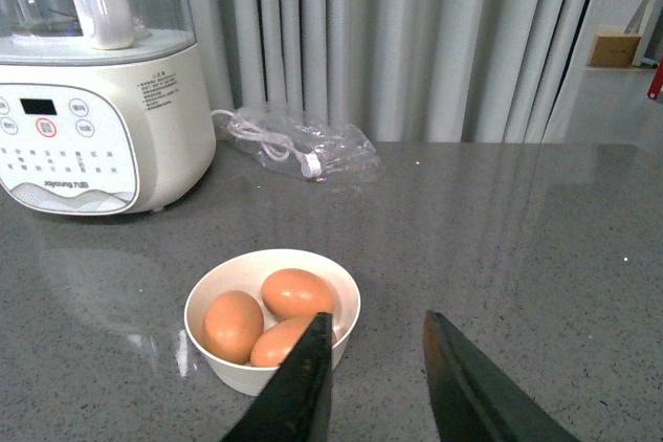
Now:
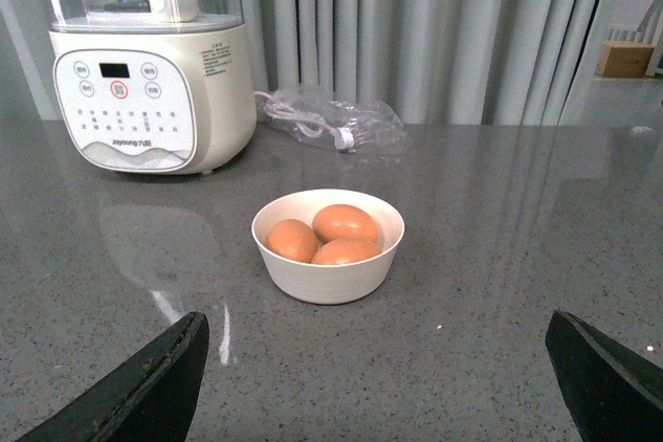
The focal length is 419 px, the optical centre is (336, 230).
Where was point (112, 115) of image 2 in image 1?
[41, 155]
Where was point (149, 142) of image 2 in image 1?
[85, 184]
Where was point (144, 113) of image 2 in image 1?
[77, 153]
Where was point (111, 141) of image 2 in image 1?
[43, 183]
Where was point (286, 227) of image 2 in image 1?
[226, 305]
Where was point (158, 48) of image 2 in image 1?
[87, 82]
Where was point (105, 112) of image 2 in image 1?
[32, 151]
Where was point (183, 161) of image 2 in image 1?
[126, 204]
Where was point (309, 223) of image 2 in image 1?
[256, 293]
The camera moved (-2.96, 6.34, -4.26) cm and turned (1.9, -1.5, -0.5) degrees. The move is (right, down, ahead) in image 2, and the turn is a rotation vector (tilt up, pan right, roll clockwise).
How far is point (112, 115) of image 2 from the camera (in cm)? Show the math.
Same point in image 1: (41, 155)
Lens distortion: small
Without the rotation = (41, 155) rotated by (-1.9, 1.5, 0.5) degrees = (59, 168)
Parallax in x = 59 - 112 = -53 px
Pixels from centre = 59 - 336 = -277 px
Depth = (focal length × move right - pixels from centre × move ahead) / parallax = (419 × (-2.96) - (-277) × (-4.26)) / (-53) = (-1240.24 - 1180.02) / (-53) = -2420.26 / (-53) = 45.7 cm
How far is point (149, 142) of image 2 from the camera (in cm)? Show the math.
Same point in image 1: (85, 184)
Lens distortion: small
Without the rotation = (85, 184) rotated by (-1.9, 1.5, 0.5) degrees = (101, 197)
Parallax in y = 197 - 142 = 55 px
Pixels from centre = 197 - 230 = -33 px
Depth = (focal length × move down - pixels from centre × move ahead) / parallax = (419 × 6.34 - (-33) × (-4.26)) / 55 = (2656.46 - 140.58) / 55 = 2515.88 / 55 = 45.7 cm
